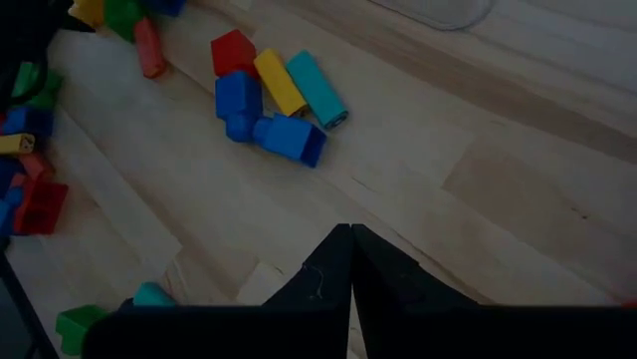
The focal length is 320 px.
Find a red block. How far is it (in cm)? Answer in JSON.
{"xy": [233, 48], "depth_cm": 30.0}
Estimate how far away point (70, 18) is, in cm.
36.7
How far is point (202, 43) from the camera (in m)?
0.360
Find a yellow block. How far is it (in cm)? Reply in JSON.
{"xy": [269, 63], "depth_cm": 30.1}
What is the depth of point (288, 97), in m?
0.287
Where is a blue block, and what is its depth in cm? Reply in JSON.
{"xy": [289, 136], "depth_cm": 26.0}
